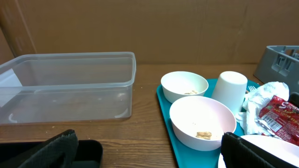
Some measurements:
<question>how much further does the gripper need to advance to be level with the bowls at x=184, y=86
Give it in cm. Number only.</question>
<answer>32.0</answer>
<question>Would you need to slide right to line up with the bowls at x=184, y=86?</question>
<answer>Yes.</answer>
